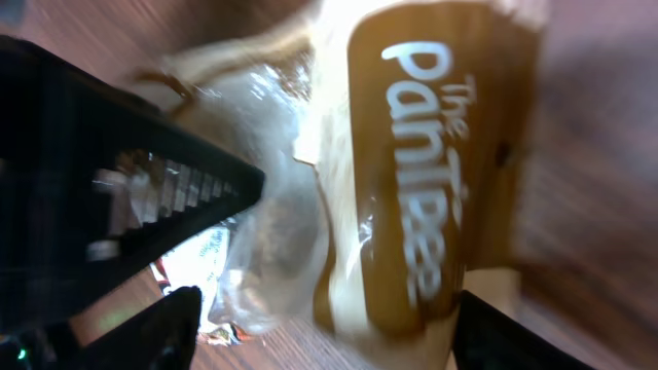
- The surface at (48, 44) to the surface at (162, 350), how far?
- 34.4 centimetres
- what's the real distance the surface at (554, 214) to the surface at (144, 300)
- 25.4 centimetres
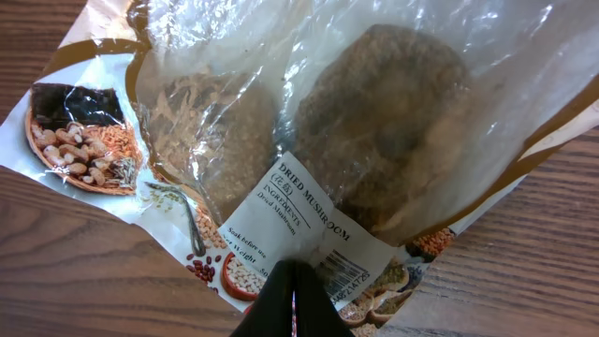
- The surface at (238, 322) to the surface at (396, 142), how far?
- 10.4 centimetres
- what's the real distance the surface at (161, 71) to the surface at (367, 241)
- 9.3 centimetres
